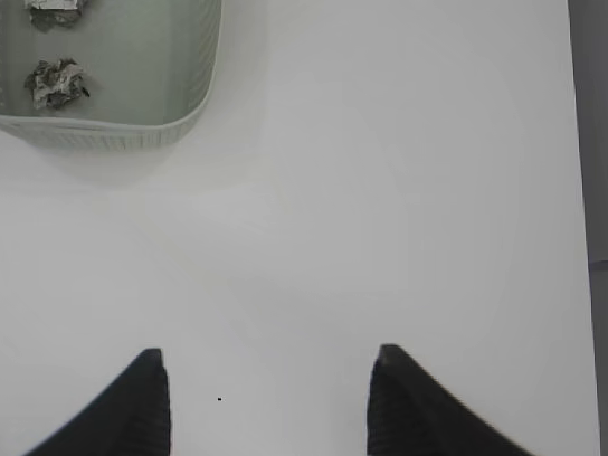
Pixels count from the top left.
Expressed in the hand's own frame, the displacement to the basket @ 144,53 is 3.3 in to the left, 1.4 in up and 12.8 in forward.
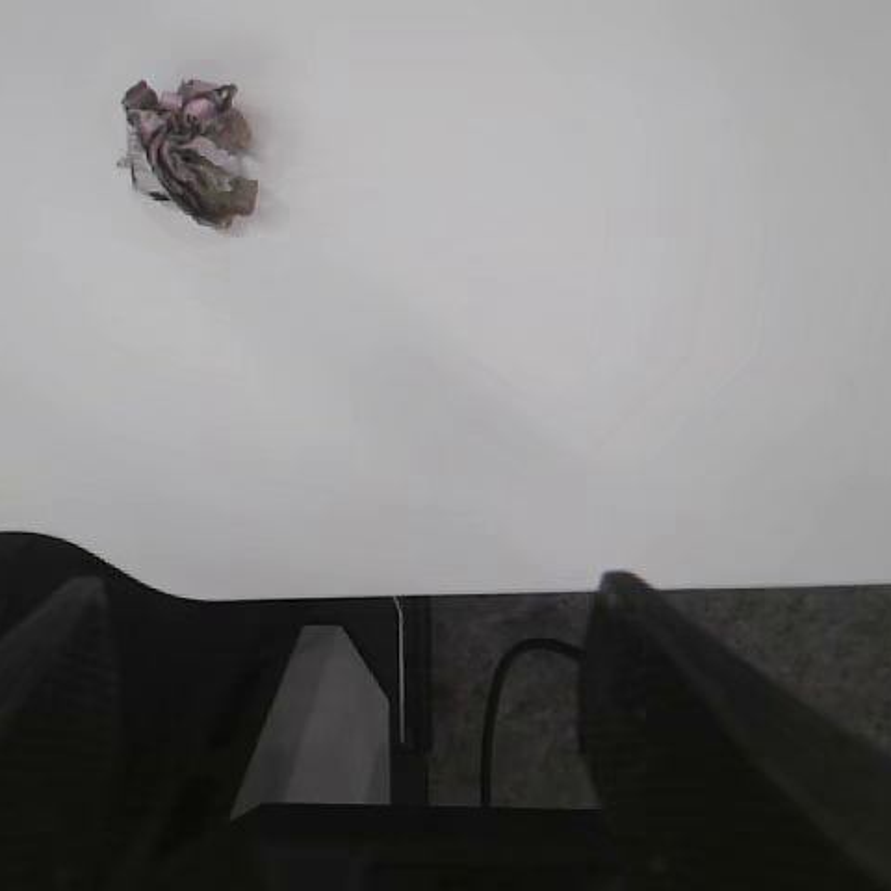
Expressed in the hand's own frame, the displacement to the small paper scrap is 1.7 in to the left, 1.4 in up and 6.9 in forward.
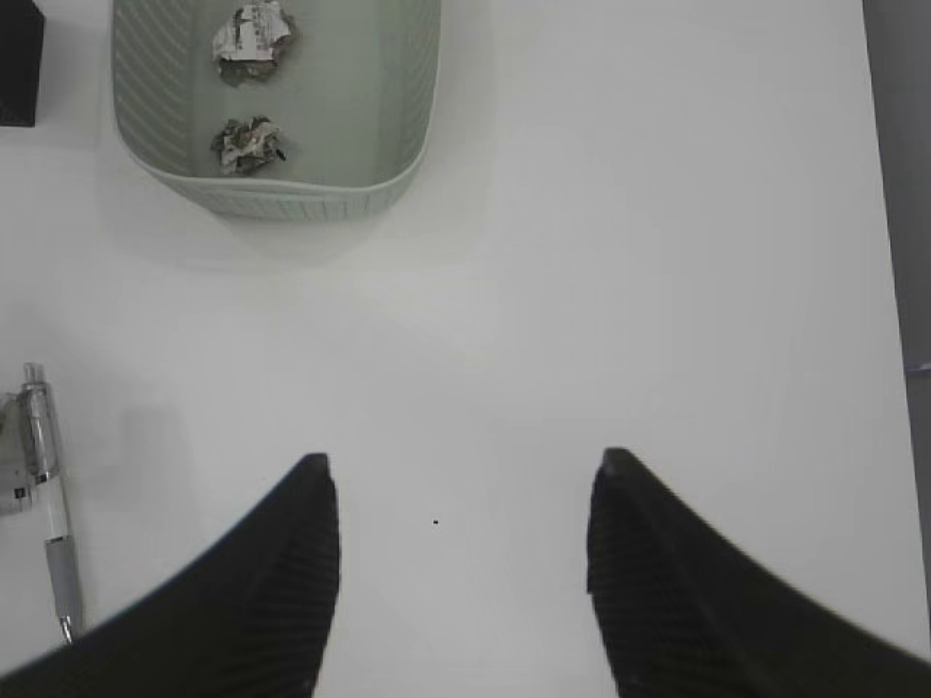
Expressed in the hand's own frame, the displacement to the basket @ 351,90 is 2.4 in to the left, 0.8 in up and 14.5 in forward.
